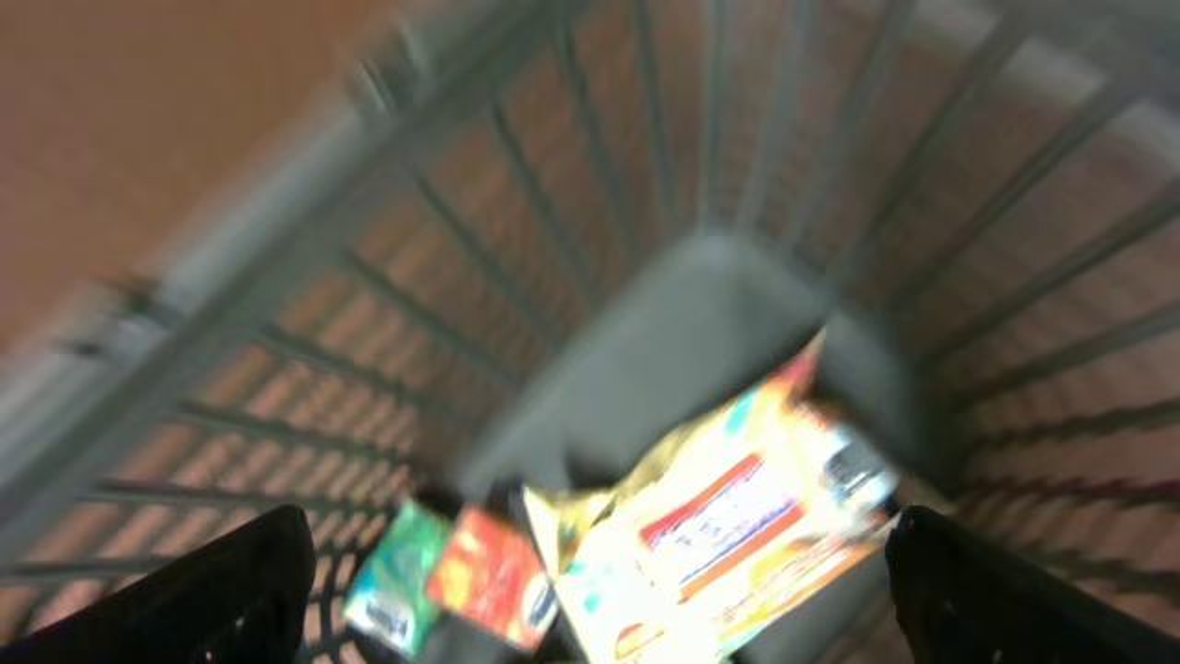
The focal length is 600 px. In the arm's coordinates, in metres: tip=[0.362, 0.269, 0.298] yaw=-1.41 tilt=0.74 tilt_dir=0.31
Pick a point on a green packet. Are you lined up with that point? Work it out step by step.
Green packet: pixel (391, 611)
Going straight down, the gripper lands at: (649, 515)
Gap right in the picture ≈ -0.146 m
Gap up in the picture ≈ -0.054 m
Picture right, in the arm's axes = (cos(yaw), sin(yaw)) = (cos(-1.41), sin(-1.41)) = (0.160, -0.987)
Picture up, in the arm's axes = (-sin(yaw), cos(yaw)) = (0.987, 0.160)
Move = gap right · picture right + gap up · picture up = -0.146 · (0.160, -0.987) + (-0.054) · (0.987, 0.160) = (-0.077, 0.135) m
Target = tip + move = (0.362, 0.269) + (-0.077, 0.135) = (0.285, 0.404) m
Length of the move = √((-0.077)² + 0.135²) = 0.155 m
Lined up (within 0.02 m)? 0.155 ≥ 0.02, so no
